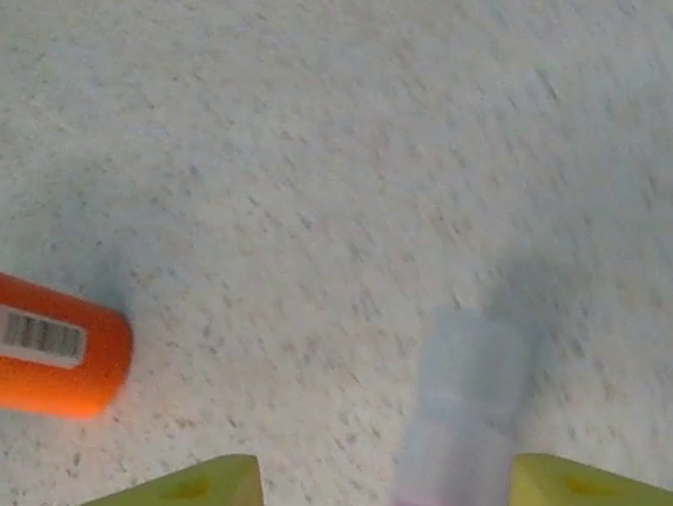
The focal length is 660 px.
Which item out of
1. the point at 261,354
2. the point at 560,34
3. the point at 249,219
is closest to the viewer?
the point at 560,34

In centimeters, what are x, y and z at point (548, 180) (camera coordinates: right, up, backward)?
(7.4, 2.5, -22.7)

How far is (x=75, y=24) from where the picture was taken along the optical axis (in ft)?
1.431

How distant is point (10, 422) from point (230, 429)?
139 mm

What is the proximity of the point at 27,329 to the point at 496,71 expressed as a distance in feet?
0.678

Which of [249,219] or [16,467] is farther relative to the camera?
[16,467]

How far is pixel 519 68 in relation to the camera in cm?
24.8

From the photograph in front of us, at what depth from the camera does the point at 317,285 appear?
26.5cm

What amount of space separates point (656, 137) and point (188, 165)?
0.214 m

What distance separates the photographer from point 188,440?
0.272 m

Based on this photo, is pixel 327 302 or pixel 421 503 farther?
pixel 327 302

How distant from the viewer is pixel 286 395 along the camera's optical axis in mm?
255

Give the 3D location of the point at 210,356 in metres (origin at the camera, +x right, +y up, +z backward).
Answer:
(-0.052, -0.043, -0.281)

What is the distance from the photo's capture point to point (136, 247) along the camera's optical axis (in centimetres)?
32.9

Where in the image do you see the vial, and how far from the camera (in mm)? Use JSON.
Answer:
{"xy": [454, 479], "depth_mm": 190}

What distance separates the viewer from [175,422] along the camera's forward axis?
27.9cm

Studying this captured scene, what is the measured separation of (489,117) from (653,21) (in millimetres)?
66

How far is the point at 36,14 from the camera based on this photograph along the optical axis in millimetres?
470
